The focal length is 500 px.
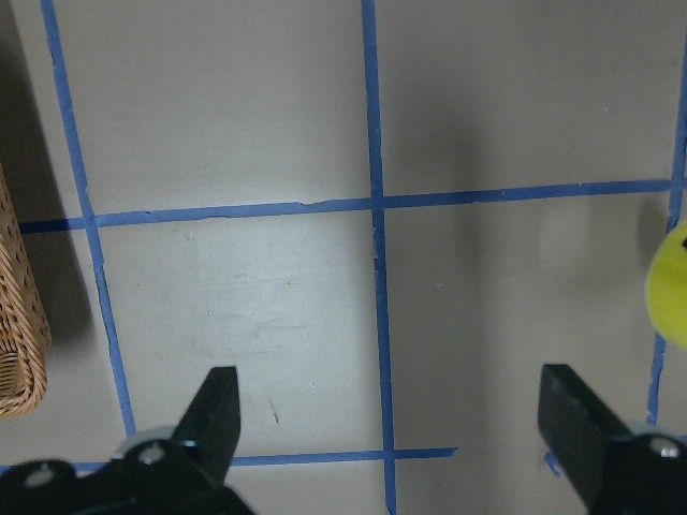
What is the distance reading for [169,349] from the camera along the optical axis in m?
0.45

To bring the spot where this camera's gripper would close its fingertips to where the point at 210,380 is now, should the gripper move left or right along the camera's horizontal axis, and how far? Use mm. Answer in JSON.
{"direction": "left", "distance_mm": 49}

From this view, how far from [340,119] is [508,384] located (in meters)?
0.27

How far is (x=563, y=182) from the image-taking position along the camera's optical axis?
1.314ft

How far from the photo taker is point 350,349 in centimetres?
44.3

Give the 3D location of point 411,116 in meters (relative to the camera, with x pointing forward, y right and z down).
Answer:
(0.389, 0.046, -0.108)

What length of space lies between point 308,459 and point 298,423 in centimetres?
4.0

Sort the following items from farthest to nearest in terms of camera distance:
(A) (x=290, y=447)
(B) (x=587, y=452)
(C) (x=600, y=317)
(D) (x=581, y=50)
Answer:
1. (A) (x=290, y=447)
2. (C) (x=600, y=317)
3. (D) (x=581, y=50)
4. (B) (x=587, y=452)

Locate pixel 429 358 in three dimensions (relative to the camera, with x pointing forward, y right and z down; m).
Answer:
(0.443, 0.068, 0.091)

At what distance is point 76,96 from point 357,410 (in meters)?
0.35

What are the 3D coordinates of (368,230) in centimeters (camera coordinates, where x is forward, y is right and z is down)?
(41.3, 1.3, -2.1)

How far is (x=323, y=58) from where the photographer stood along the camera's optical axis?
37.9cm

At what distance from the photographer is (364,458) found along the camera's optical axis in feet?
1.55

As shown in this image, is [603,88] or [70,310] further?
[70,310]

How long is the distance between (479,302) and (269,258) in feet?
0.59

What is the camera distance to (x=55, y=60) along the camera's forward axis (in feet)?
1.25

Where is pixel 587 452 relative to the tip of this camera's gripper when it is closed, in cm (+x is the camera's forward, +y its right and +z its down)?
(-4.5, 4.2, 0.6)

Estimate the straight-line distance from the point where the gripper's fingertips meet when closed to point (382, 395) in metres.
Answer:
0.31

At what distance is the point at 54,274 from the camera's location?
0.43 meters

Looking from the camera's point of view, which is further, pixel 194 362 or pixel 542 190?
pixel 194 362

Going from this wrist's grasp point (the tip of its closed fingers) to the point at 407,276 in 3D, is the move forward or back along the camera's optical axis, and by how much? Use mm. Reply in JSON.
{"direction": "forward", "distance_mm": 264}

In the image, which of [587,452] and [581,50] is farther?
[581,50]

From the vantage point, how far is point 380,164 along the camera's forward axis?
399 millimetres

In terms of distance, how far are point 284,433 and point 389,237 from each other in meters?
0.21

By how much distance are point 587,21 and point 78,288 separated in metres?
0.46

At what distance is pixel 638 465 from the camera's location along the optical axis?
0.10 metres

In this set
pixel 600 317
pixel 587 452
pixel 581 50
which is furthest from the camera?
pixel 600 317
